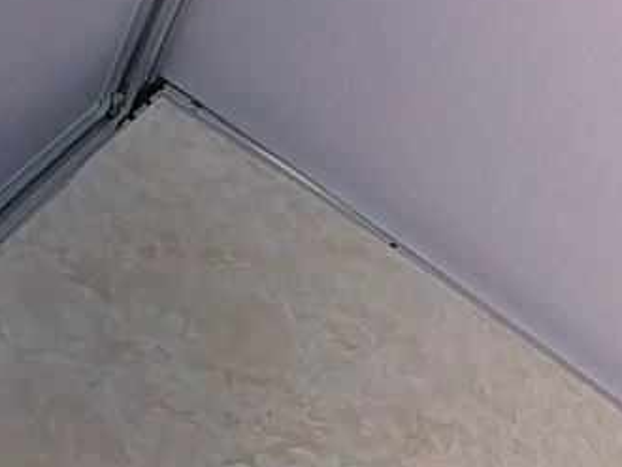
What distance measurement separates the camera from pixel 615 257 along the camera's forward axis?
0.550 meters

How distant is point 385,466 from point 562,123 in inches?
11.43

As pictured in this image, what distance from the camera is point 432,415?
1.554 ft

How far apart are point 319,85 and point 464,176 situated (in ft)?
0.467

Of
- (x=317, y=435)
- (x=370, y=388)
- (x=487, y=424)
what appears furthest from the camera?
(x=487, y=424)

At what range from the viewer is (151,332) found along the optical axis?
400mm

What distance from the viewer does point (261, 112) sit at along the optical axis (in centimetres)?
57.0

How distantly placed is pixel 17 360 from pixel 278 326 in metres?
0.180

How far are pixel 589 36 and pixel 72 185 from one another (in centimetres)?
39.0

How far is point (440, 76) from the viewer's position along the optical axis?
0.506 meters

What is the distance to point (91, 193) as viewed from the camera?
17.61 inches

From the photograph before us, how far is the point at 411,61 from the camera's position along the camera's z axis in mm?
506

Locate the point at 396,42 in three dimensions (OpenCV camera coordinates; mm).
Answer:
(69, -147, 500)

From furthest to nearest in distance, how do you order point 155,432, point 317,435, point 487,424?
point 487,424 → point 317,435 → point 155,432

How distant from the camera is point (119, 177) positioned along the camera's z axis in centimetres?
46.9

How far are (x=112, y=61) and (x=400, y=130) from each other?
0.242 m

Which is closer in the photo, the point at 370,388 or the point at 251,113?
the point at 370,388

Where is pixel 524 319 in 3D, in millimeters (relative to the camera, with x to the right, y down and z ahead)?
(206, 80, 613)

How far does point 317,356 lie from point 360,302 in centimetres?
7.4

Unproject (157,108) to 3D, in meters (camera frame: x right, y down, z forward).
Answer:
(-0.127, -0.106, 0.541)

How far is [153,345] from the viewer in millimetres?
394

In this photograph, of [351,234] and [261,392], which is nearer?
[261,392]

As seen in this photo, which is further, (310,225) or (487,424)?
(310,225)
